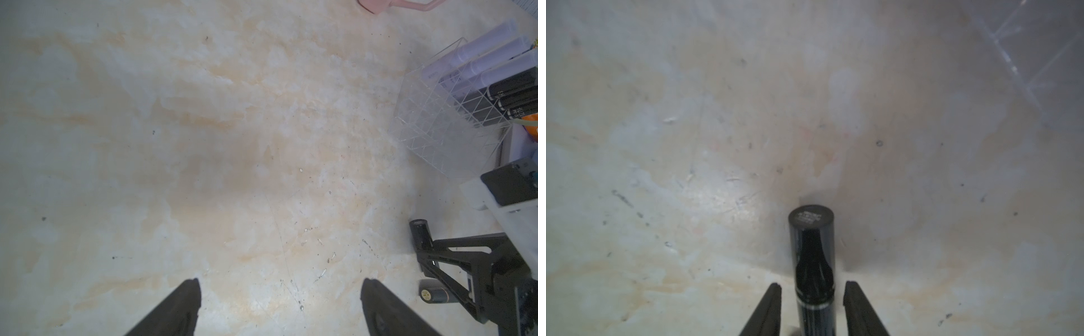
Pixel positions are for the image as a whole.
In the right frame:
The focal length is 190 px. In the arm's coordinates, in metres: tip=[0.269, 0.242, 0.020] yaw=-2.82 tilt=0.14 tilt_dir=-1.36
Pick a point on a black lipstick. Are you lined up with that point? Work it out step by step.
Black lipstick: at (812, 255)
Where the gripper would land: (813, 286)
Gap right in the image ≈ -0.001 m
Gap up in the image ≈ 0.025 m
Image right, in the arm's axes = (cos(yaw), sin(yaw)) = (cos(-2.82), sin(-2.82)) = (-0.949, -0.316)
Image up, in the arm's axes = (-sin(yaw), cos(yaw)) = (0.316, -0.949)
Move = gap right × image right + gap up × image up = -0.001 × (-0.949, -0.316) + 0.025 × (0.316, -0.949) = (0.009, -0.023) m
New position = tip + move = (0.269, 0.242) + (0.009, -0.023) = (0.278, 0.219) m
Length of the move = √(0.009² + (-0.023)²) = 0.025 m
Lined up (within 0.02 m)? 0.025 ≥ 0.02, so no
